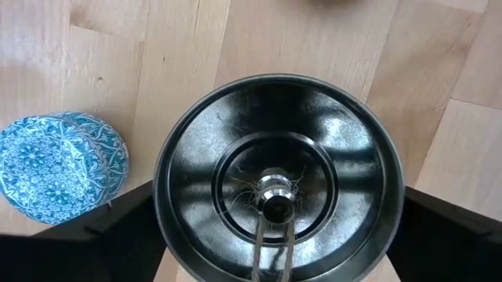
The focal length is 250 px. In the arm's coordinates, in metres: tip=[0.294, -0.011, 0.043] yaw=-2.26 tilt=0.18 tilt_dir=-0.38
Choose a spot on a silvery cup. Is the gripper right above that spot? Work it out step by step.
Silvery cup: at (278, 178)
Where the gripper would land: (274, 183)
Gap right in the picture: about 0.000 m
Gap up in the picture: about 0.013 m
Picture right, in the arm's axes = (cos(yaw), sin(yaw)) = (cos(-2.26), sin(-2.26)) = (-0.636, -0.772)
Picture up, in the arm's axes = (-sin(yaw), cos(yaw)) = (0.772, -0.636)
Move = gap right * picture right + gap up * picture up = 0.000 * (-0.636, -0.772) + 0.013 * (0.772, -0.636) = (0.010, -0.008) m
New position = tip + move = (0.294, -0.011) + (0.010, -0.008) = (0.304, -0.019) m
Distance to move = sqrt(0.010^2 + (-0.008)^2) = 0.013 m
Lined up (within 0.02 m)? 0.013 < 0.02, so yes
